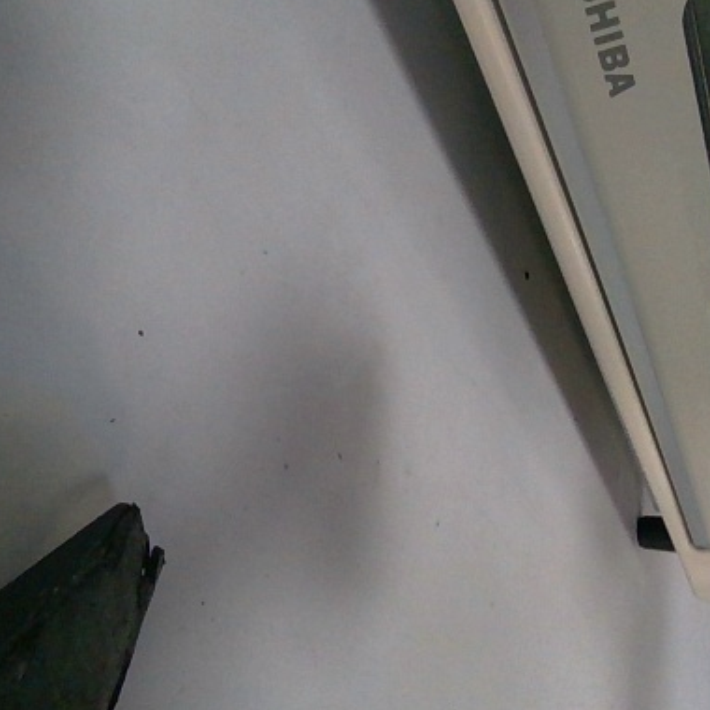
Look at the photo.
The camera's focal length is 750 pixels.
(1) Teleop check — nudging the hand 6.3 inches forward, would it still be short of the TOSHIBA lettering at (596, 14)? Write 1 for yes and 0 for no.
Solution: 0
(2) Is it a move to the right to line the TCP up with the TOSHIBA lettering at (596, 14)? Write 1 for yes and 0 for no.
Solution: 1
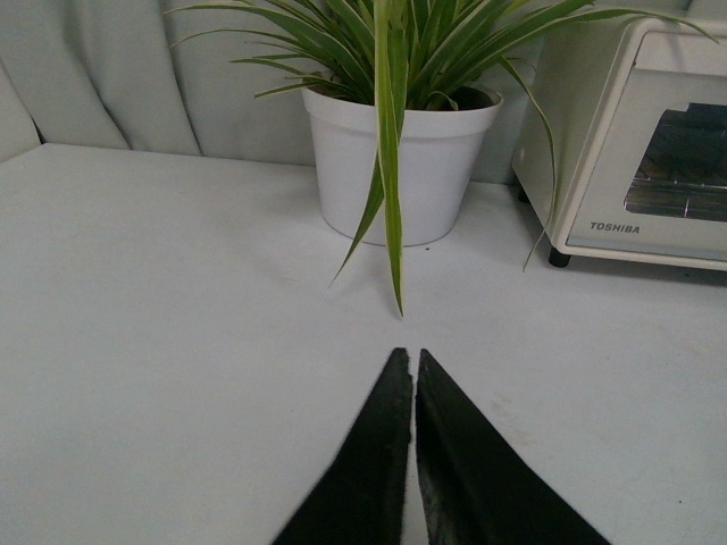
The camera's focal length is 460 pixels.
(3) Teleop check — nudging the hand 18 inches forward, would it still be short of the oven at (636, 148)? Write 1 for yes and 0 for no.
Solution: 0
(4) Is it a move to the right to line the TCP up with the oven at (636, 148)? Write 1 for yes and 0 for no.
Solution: 1
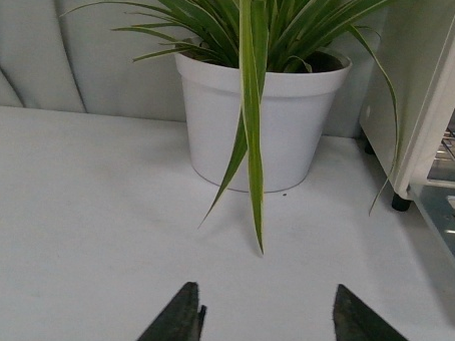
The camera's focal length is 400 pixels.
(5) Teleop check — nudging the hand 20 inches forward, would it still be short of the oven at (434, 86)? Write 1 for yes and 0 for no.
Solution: 0
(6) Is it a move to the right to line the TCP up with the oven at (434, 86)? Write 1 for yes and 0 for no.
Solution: 1
